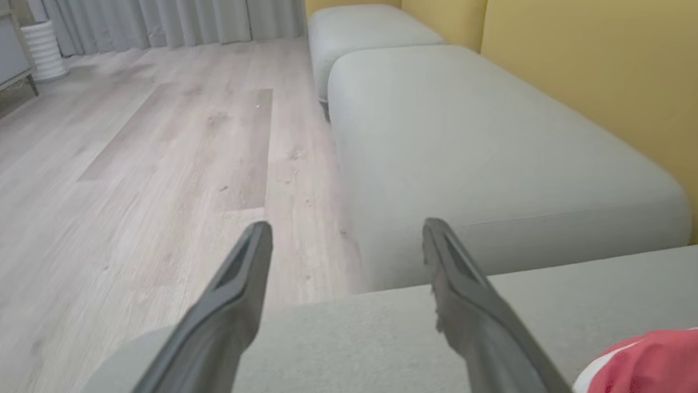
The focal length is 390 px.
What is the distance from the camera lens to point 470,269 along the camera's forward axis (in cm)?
8.8

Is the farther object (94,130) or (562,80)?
(94,130)

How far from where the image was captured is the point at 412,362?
0.381 meters

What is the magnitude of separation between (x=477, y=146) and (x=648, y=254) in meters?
0.349

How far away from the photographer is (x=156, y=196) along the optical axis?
4.432ft

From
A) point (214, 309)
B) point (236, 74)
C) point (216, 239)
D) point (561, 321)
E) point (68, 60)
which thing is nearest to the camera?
point (214, 309)

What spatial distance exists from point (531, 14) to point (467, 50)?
11.98 inches

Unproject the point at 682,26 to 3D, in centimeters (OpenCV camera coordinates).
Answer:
(63.9, -32.7, 72.8)

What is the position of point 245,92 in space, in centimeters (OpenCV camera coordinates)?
(-60.2, -60.5, 226.1)

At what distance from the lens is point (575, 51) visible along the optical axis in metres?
1.028

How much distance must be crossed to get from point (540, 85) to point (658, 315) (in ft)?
3.100

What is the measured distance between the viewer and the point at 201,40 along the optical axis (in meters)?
3.423

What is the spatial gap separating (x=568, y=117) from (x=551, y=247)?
43.5cm

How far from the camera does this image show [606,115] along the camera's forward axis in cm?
93.0

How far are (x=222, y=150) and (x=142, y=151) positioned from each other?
0.356 m

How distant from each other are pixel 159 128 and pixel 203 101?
0.373 metres

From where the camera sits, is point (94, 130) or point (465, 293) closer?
point (465, 293)

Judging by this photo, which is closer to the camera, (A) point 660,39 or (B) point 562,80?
(A) point 660,39

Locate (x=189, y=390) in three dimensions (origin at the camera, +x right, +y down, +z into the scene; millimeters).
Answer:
(-25, 31, 61)

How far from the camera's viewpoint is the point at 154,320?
89.8cm

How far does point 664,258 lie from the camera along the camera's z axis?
0.507m

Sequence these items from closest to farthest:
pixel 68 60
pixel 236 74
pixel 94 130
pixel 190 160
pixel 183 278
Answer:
pixel 183 278
pixel 190 160
pixel 94 130
pixel 236 74
pixel 68 60

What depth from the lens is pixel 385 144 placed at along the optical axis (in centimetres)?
85.2
